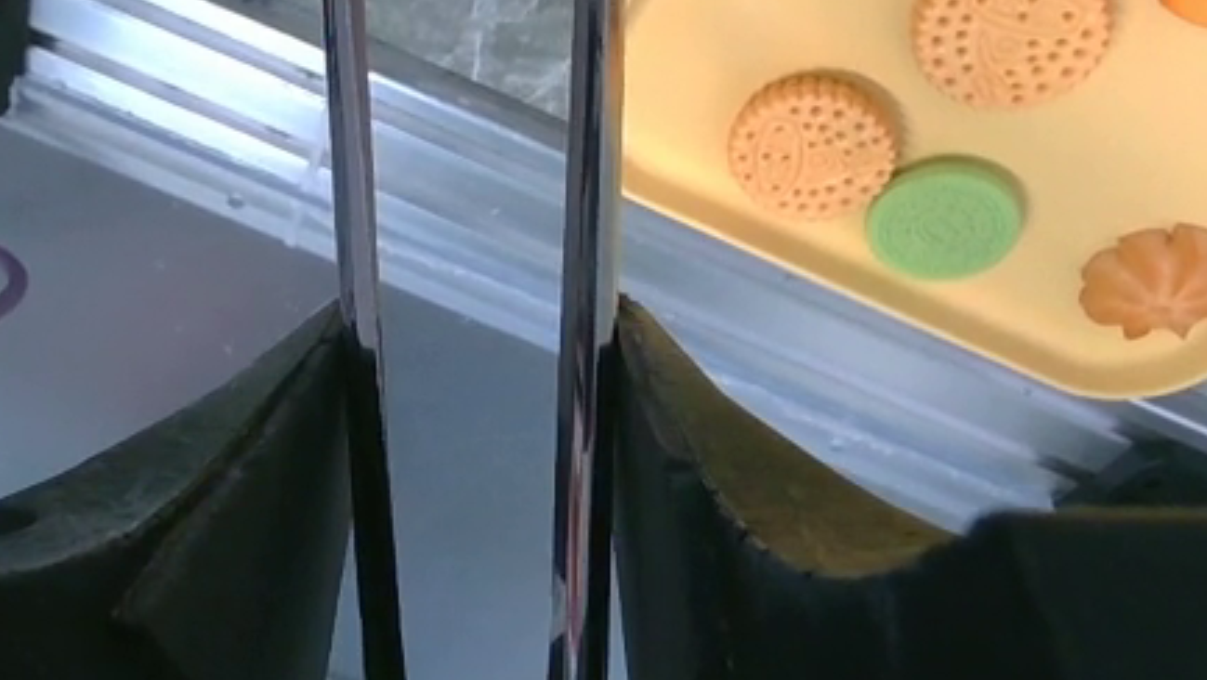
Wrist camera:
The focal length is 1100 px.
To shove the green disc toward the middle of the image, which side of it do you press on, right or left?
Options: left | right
right
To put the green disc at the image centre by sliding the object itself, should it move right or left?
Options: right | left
left
